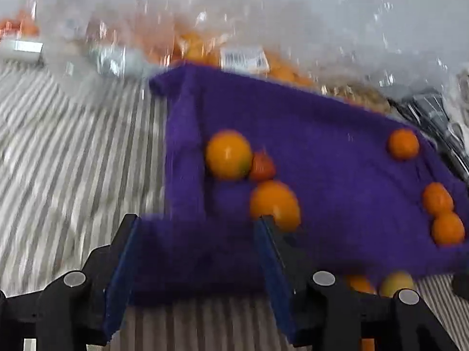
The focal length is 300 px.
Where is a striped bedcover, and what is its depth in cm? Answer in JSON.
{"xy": [19, 176], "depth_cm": 17.6}
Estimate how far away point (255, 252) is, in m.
0.135
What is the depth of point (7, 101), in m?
0.228
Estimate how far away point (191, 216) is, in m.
0.139
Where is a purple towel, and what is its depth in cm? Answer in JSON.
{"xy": [366, 221], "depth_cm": 22.0}
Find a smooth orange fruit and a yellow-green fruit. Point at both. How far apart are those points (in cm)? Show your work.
Smooth orange fruit: at (228, 152), depth: about 20.2 cm
Yellow-green fruit: at (398, 280), depth: about 15.5 cm
Difference in the image plane: about 14.6 cm
Depth difference = 20.2 - 15.5 = 4.7 cm
Distance = sqrt(difference in the image plane^2 + depth difference^2) = sqrt(14.6^2 + 4.7^2) = 15.3 cm
